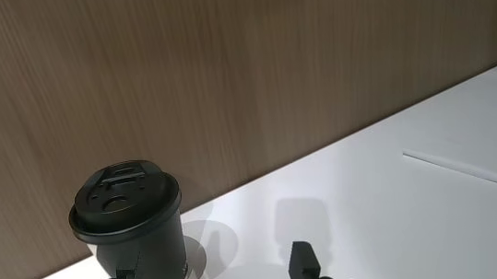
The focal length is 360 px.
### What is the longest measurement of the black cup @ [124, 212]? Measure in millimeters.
114

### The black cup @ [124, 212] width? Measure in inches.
3.2

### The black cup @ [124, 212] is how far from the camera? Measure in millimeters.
256

